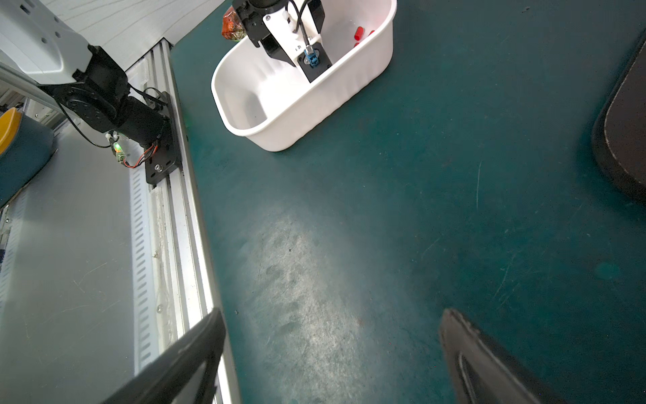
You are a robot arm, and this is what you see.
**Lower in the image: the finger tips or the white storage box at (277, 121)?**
the finger tips

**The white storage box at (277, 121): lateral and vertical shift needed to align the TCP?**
61 millimetres to the left, 44 millimetres up

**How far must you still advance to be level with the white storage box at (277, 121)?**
approximately 211 millimetres

